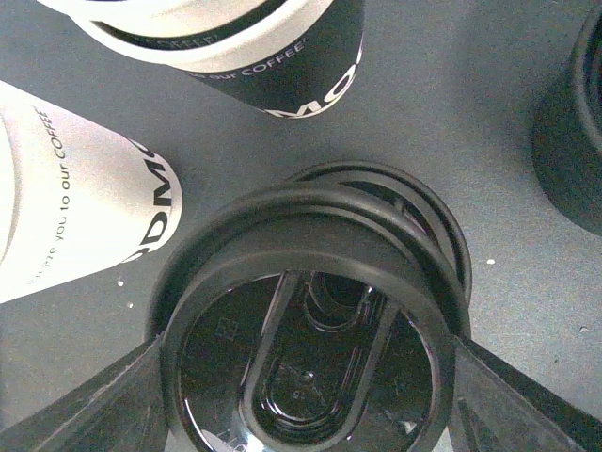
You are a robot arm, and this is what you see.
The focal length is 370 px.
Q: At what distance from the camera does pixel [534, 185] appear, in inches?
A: About 6.5in.
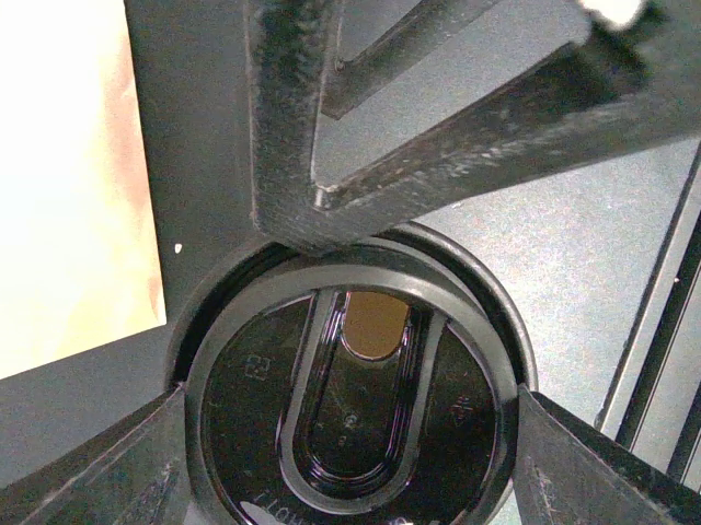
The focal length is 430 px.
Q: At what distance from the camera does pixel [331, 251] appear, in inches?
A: About 3.3in.
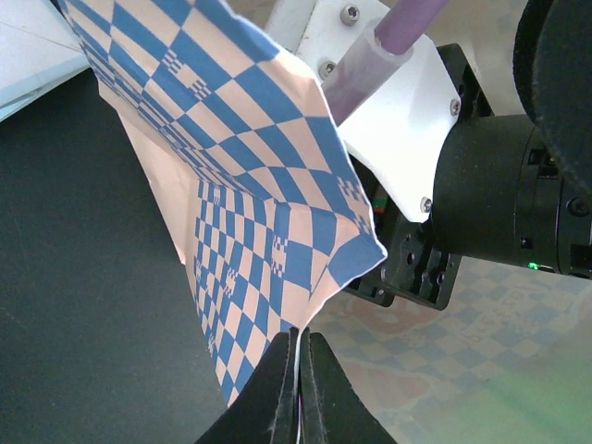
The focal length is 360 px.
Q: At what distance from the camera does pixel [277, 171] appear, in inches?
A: About 4.6in.
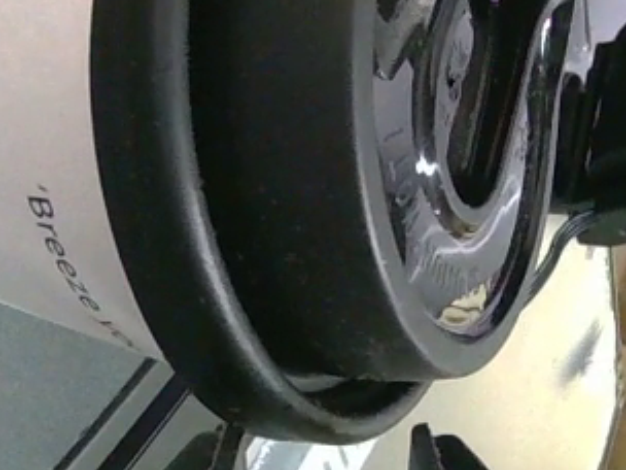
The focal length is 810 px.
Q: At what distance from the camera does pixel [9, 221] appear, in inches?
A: About 3.4in.
